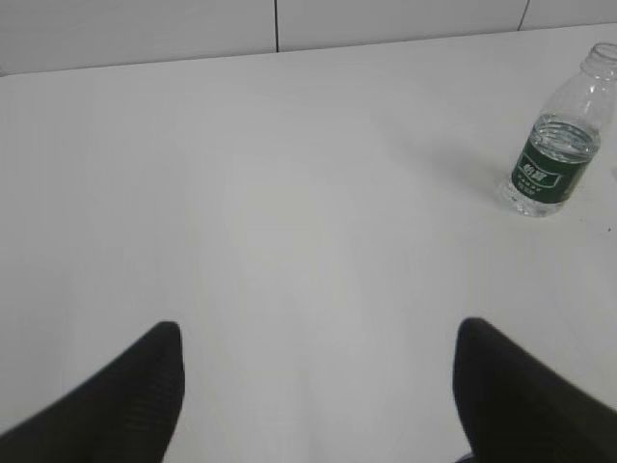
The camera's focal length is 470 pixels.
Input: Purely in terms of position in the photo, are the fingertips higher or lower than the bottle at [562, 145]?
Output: The fingertips are lower in the photo.
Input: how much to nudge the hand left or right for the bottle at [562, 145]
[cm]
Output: It's 22.3 cm right.
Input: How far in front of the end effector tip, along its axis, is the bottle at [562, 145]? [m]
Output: 0.325 m more.
